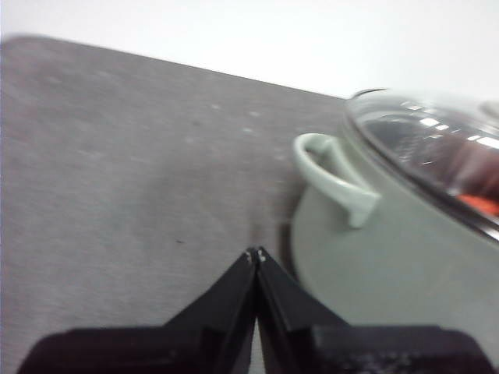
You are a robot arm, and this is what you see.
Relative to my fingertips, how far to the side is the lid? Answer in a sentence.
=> Taken left-right from the claw, the lid is located 17.2 cm to the right.
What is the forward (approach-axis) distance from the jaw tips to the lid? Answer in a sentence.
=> The approach depth from the fingertips to the lid is about 21.3 cm.
